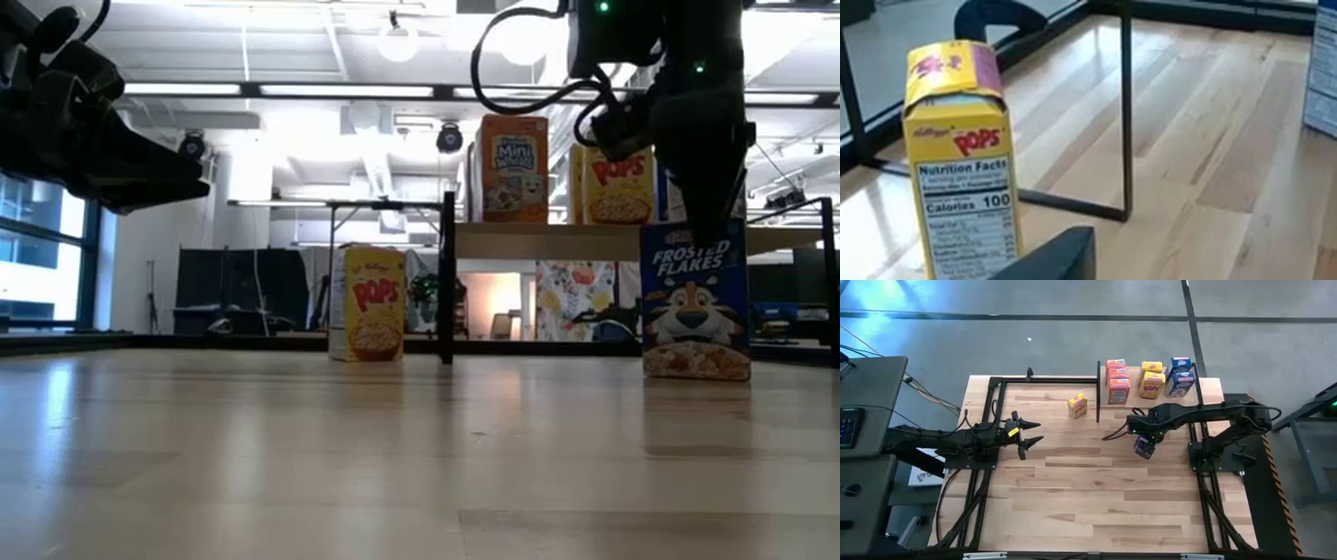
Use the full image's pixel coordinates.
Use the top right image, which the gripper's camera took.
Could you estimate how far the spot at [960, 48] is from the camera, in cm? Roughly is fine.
approx. 29 cm
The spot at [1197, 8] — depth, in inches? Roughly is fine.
approx. 29 in
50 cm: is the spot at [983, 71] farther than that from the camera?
no
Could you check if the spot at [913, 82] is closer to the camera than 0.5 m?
yes
